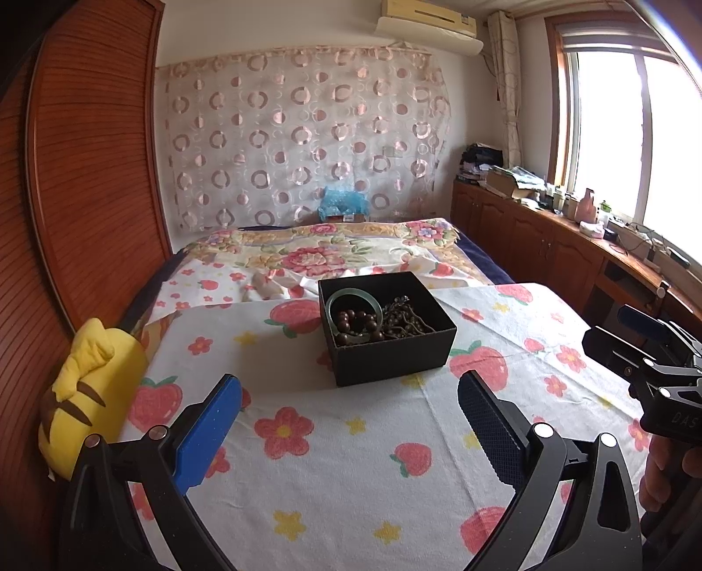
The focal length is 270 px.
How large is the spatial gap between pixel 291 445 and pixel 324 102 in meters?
2.11

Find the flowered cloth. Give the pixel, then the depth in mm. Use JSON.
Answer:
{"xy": [351, 475], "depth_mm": 189}

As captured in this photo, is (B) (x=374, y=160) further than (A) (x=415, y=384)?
Yes

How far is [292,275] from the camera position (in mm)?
942

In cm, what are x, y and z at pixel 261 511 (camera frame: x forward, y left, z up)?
(15.4, 7.0, -16.6)

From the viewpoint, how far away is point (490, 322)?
35.7 cm

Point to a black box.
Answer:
(386, 327)

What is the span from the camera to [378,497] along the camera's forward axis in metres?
0.17

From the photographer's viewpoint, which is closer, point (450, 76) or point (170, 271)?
point (170, 271)

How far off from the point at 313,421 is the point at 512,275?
174.7cm

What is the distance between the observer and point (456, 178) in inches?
81.27

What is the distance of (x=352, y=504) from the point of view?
0.17 metres

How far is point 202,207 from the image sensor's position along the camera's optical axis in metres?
1.84

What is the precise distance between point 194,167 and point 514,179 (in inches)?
90.26

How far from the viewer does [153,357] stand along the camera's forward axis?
0.28m

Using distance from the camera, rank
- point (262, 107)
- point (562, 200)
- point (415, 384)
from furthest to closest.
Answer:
point (262, 107) > point (562, 200) > point (415, 384)

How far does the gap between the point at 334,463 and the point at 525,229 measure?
1.72 metres

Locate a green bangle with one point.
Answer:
[351, 303]

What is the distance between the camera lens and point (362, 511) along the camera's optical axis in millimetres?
160

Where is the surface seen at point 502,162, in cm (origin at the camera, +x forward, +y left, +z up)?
(175.2, -124.3, 111.9)
